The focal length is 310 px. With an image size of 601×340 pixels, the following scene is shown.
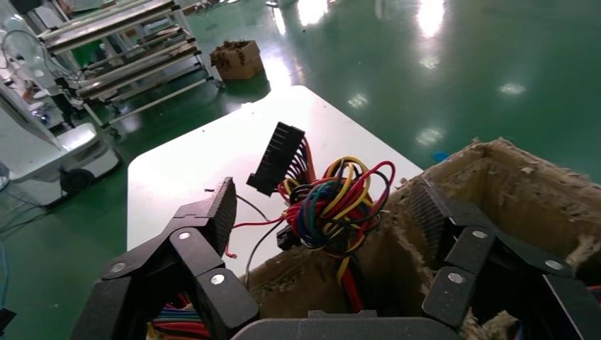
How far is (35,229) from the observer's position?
6.255 ft

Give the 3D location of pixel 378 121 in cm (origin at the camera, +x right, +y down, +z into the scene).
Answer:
(47.2, -32.2, 191.5)

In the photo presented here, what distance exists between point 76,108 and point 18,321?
118.8cm

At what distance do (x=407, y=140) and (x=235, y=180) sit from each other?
127.6 centimetres

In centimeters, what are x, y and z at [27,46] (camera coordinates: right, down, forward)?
(-150.2, -69.3, 167.2)

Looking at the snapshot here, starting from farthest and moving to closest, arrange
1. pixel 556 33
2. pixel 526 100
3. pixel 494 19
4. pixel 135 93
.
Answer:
pixel 135 93
pixel 494 19
pixel 556 33
pixel 526 100

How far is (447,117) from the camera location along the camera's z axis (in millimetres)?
1790

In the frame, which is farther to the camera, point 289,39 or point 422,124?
point 289,39

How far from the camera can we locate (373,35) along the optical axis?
9.728 feet

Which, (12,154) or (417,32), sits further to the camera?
(417,32)

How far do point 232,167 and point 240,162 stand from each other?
22mm

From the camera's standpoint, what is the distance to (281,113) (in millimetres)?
872

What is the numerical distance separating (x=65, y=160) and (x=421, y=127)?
2214mm

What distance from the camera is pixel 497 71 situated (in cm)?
202.3

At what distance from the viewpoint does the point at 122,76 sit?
247.6 cm

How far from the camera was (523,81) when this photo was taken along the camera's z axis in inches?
74.10

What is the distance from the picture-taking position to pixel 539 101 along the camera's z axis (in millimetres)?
1706

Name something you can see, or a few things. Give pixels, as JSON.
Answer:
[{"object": "long black plug", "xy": [278, 157]}]
